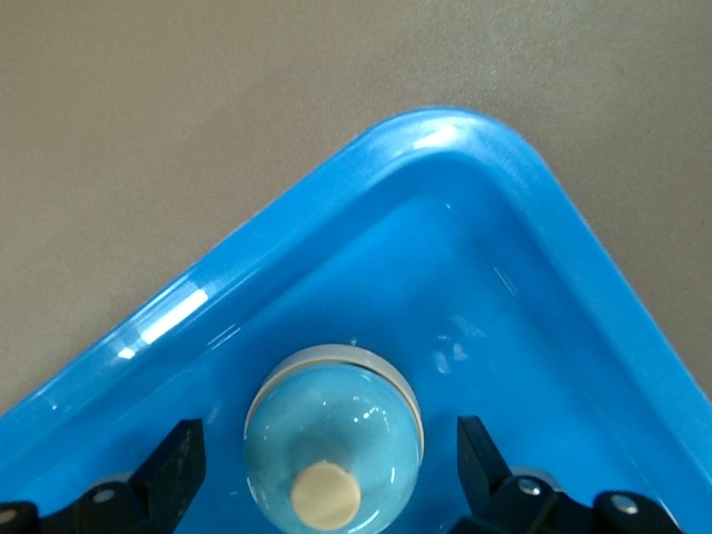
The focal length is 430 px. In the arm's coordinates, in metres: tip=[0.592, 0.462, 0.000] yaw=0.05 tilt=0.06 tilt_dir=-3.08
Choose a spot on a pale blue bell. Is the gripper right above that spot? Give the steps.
Pale blue bell: at (333, 439)
Where the gripper would land: (330, 425)
Error right in the picture ≈ 0.005 m
Error up in the picture ≈ 0.013 m, after correcting for the viewing angle (in raw pixels, the point is below the landing spot)
Picture right, in the arm's axes = (cos(yaw), sin(yaw)) = (cos(0.05), sin(0.05)) = (0.999, 0.050)
Picture up, in the arm's axes = (-sin(yaw), cos(yaw)) = (-0.050, 0.999)
Move = error right × picture right + error up × picture up = 0.005 × (0.999, 0.050) + 0.013 × (-0.050, 0.999) = (0.004, 0.013) m
Goal = tip + move = (0.592, 0.462) + (0.004, 0.013) = (0.596, 0.475) m
Distance to move = √(0.004² + 0.013²) = 0.014 m
Lined up (within 0.02 m)? 0.014 < 0.02, so yes
